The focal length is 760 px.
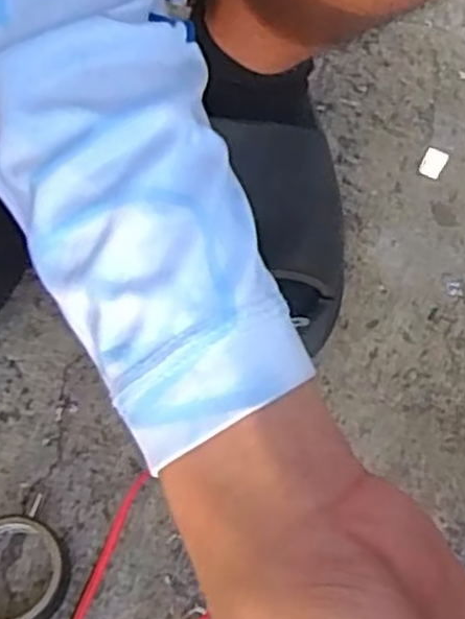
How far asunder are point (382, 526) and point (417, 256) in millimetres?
303

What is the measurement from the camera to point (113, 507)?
1.265 feet

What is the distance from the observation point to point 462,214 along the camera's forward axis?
1.584 ft

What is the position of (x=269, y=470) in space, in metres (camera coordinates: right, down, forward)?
(0.009, 0.040, 0.189)

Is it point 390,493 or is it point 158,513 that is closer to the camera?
point 390,493

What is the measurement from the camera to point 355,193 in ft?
1.630

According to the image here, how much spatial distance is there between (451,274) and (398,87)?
0.554 ft

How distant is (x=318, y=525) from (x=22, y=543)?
0.778 feet

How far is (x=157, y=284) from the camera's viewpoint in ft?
0.672

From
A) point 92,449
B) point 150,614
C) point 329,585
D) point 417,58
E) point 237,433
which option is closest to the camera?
point 329,585

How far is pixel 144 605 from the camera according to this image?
362 millimetres

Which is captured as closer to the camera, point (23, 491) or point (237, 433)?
point (237, 433)

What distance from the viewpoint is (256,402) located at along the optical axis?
196 millimetres

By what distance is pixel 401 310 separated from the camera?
0.445 m

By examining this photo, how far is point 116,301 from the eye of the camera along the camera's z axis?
0.205 meters

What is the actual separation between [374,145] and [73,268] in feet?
1.157

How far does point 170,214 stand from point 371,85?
388mm

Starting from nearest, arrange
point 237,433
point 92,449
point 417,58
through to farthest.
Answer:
1. point 237,433
2. point 92,449
3. point 417,58

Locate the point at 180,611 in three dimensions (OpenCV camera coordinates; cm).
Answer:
(-2.4, 14.3, 36.0)

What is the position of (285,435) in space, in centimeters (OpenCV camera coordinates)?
(1.4, 3.3, 19.7)

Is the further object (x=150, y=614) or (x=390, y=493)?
(x=150, y=614)

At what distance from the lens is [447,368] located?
42.7cm

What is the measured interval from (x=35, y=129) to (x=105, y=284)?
4.7 centimetres
